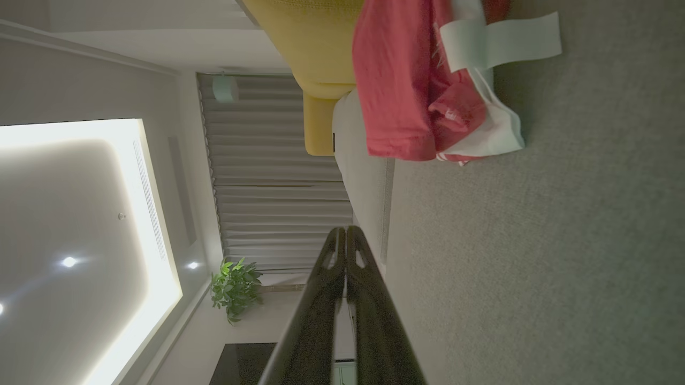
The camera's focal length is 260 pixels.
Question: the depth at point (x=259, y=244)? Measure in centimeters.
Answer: 424 cm

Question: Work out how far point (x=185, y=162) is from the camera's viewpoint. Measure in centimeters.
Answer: 367 cm

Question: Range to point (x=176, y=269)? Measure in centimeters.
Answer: 337 cm

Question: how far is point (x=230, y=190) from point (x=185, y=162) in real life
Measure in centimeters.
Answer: 70 cm

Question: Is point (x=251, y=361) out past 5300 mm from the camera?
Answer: no

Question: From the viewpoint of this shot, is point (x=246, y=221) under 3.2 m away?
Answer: no

